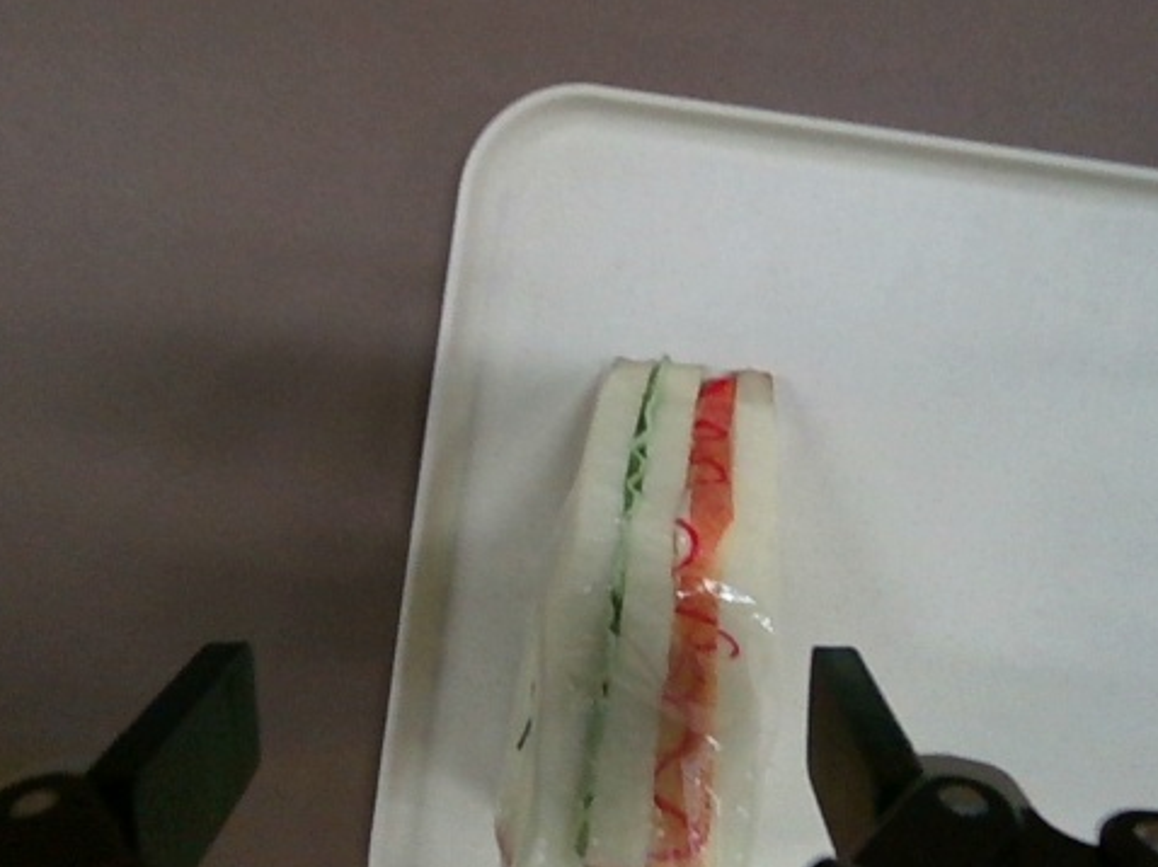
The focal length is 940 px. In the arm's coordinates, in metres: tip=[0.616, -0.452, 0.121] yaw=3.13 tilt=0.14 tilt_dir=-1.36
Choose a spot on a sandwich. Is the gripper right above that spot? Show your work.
Sandwich: at (665, 645)
Where the gripper would land: (562, 579)
Gap right in the picture: about 0.022 m
Gap up in the picture: about -0.012 m
Picture right, in the arm's axes = (cos(yaw), sin(yaw)) = (cos(3.13), sin(3.13)) = (-1.000, 0.012)
Picture up, in the arm's axes = (-sin(yaw), cos(yaw)) = (-0.012, -1.000)
Move = gap right * picture right + gap up * picture up = 0.022 * (-1.000, 0.012) + (-0.012) * (-0.012, -1.000) = (-0.022, 0.012) m
New position = tip + move = (0.616, -0.452) + (-0.022, 0.012) = (0.594, -0.440) m
Length of the move = sqrt((-0.022)^2 + 0.012^2) = 0.025 m
Lined up (within 0.02 m)? 0.025 >= 0.02, so no
